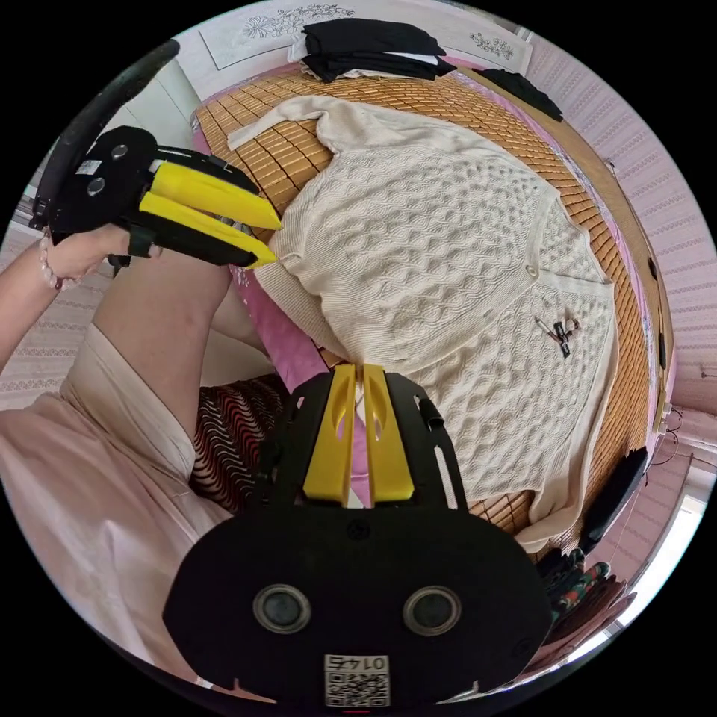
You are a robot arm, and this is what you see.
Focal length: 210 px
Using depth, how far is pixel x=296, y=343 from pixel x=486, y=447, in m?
That's roughly 0.244m.
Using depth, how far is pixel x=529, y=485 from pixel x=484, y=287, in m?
That's roughly 0.268m.
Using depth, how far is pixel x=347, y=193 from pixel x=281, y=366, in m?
That's roughly 0.216m.
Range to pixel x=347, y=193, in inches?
Estimated at 7.5in.
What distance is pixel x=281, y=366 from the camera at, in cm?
That's 23.4cm.
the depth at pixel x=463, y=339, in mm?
200mm.
